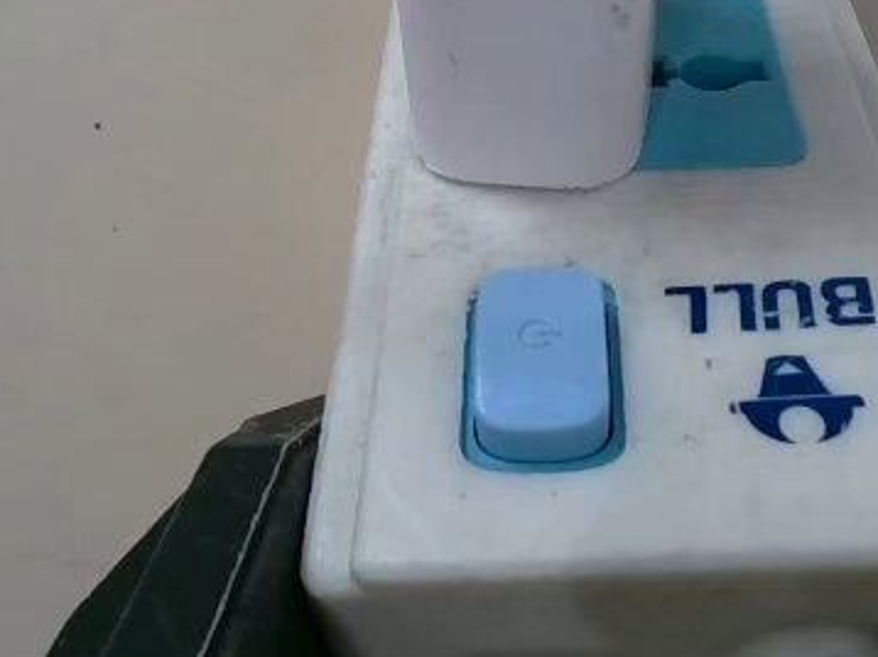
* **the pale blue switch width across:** 1.2 centimetres
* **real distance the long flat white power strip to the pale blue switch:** 2.0 centimetres
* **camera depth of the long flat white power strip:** 7.8 centimetres
